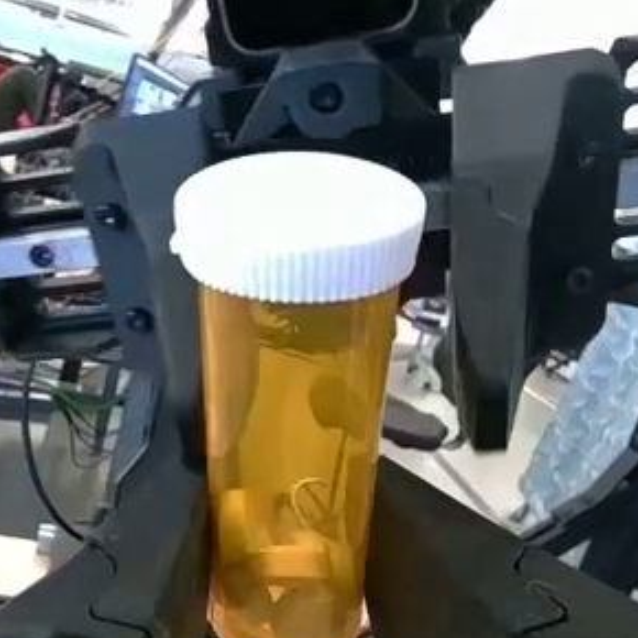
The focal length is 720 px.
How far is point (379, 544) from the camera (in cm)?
8.9
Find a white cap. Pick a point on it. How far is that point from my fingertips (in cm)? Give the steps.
Where the fingertips would meet: at (295, 489), depth ≈ 11.0 cm
White cap: at (300, 223), depth ≈ 7.5 cm
Ahead = object depth − fingertip depth = 7.5 − 11.0 = -3.5 cm
Right of the fingertips ≈ -0.3 cm
Down from the fingertips ≈ -3.4 cm
Straight-line distance = √(ahead² + right² + down²) = √((-3.5)² + (-0.3)² + (-3.4)²) = 4.9 cm
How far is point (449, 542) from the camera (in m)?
0.08
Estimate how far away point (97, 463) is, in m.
2.62
